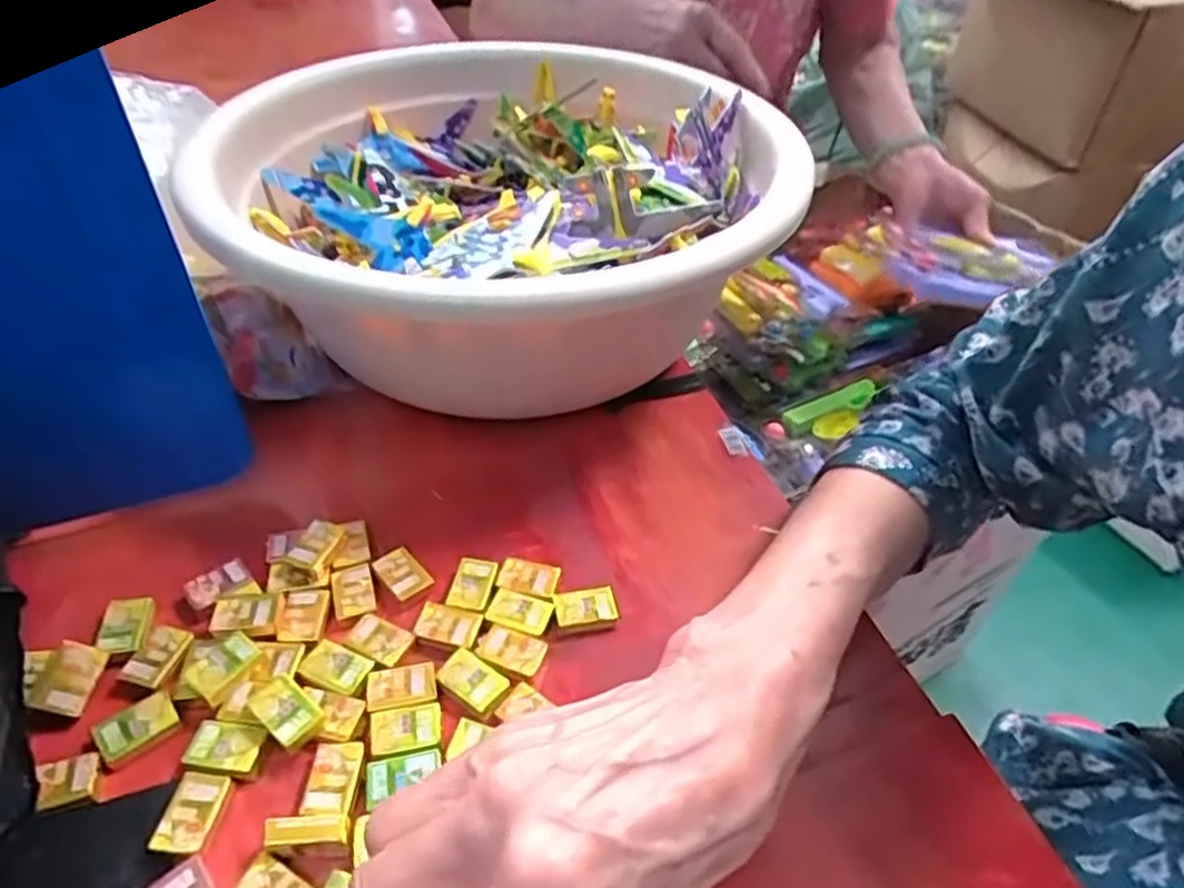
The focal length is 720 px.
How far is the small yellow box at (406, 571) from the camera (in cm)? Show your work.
Endpoints: (385, 553), (418, 594)
Physical span ≈ 2.3 cm
Apparent span = √((418 − 385)² + (594 − 553)²) = 53 px
Distance = focal length × physical span ÷ apparent span = 720 × 2.3 ÷ 53 = 31.2 cm
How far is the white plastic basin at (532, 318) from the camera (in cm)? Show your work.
Endpoints: (169, 170), (807, 210)
Physical span ≈ 36.8 cm
Apparent span = √((807 − 169)² + (210 − 170)²) = 639 px
Distance = focal length × physical span ÷ apparent span = 720 × 36.8 ÷ 639 = 41.5 cm
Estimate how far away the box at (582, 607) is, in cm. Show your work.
Endpoints: (555, 614), (617, 604)
Physical span ≈ 2.7 cm
Apparent span = √((617 − 555)² + (614 − 604)²) = 63 px
Distance = focal length × physical span ÷ apparent span = 720 × 2.7 ÷ 63 = 30.9 cm
